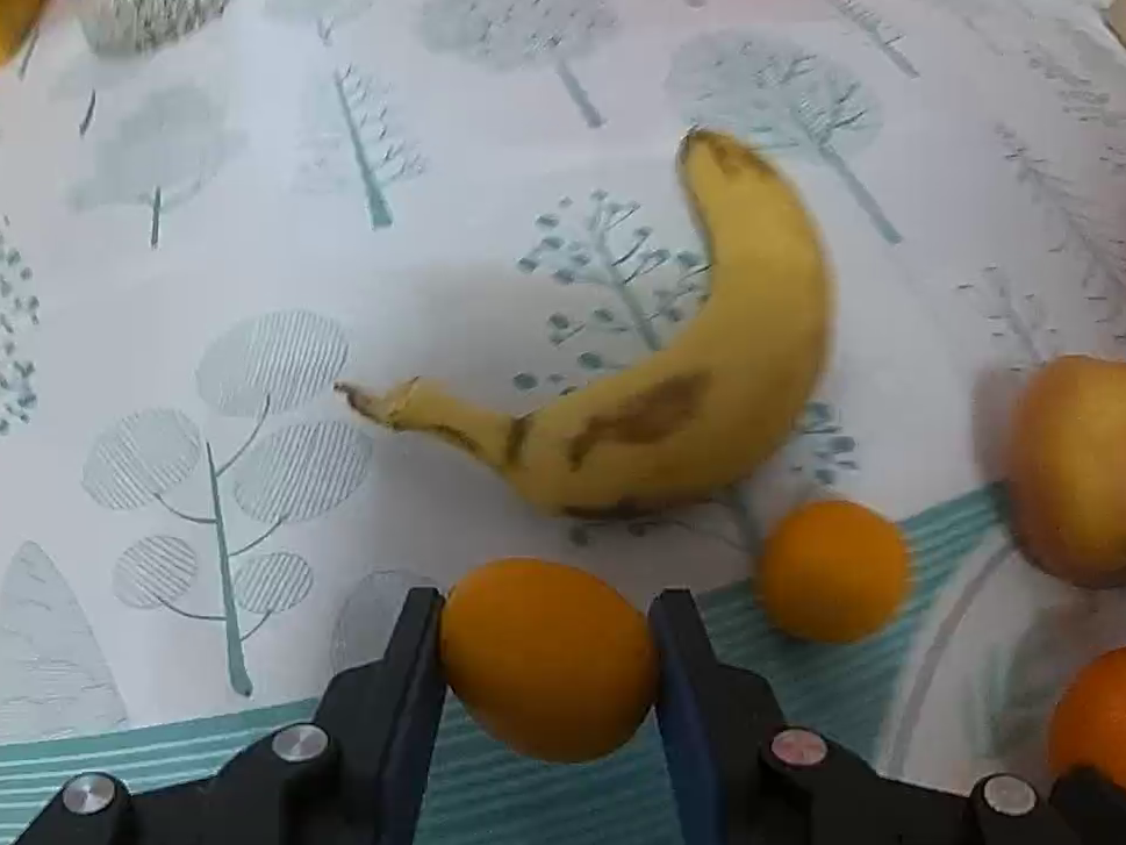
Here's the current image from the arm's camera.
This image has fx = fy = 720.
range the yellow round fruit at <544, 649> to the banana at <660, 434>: 2.6 inches
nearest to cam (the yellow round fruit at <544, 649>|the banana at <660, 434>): The yellow round fruit
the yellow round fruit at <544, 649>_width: 1.4 inches
